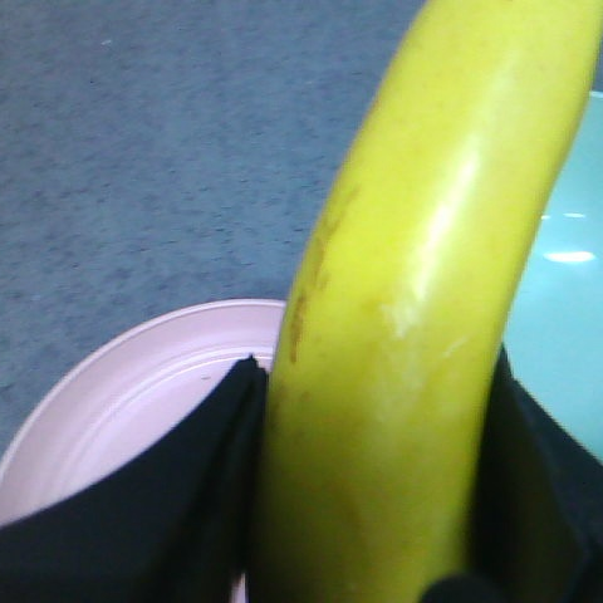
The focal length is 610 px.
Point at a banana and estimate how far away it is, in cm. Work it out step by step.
Pixel: (413, 260)
Edge pixels: (301, 267), (505, 320)
Size in pixels = sqrt((505 - 301)^2 + (320 - 267)^2) = 211 px
Real size ≈ 3.6 cm
Depth = focal length * real size / size in pixels = 610 * 3.6 / 211 = 10.4 cm
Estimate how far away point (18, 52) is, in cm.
39.4
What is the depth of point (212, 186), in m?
0.369
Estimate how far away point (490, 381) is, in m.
0.108
